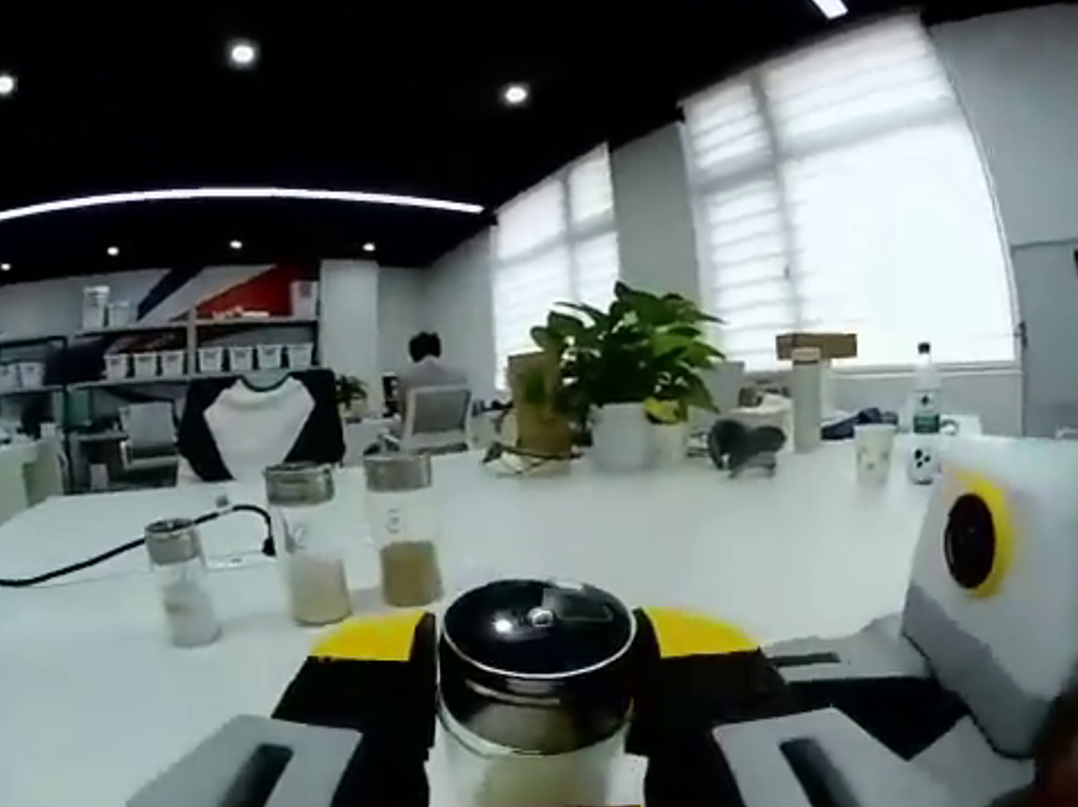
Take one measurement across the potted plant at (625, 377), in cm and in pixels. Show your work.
Actual size ~ 30.3 cm
Edge pixels: (559, 403), (708, 345)
Size in the image = sqrt((708 - 559)**2 + (403 - 345)**2) = 160 px
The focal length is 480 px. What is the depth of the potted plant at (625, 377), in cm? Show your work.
Depth = focal length * actual size / size in the image = 480 * 30.3 / 160 = 90.9 cm
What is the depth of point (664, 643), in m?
0.085
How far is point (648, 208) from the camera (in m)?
2.792
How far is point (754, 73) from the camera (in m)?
2.030
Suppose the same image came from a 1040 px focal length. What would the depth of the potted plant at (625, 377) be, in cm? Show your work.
Depth = focal length * actual size / size in the image = 1040 * 30.3 / 160 = 196.9 cm
